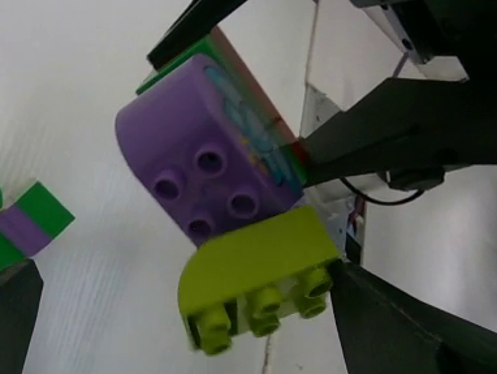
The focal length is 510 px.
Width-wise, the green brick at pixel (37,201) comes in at 19mm.
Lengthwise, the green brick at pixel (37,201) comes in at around 31mm.
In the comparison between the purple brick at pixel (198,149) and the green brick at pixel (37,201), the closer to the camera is the purple brick.
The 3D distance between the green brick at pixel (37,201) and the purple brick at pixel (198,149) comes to 184mm.
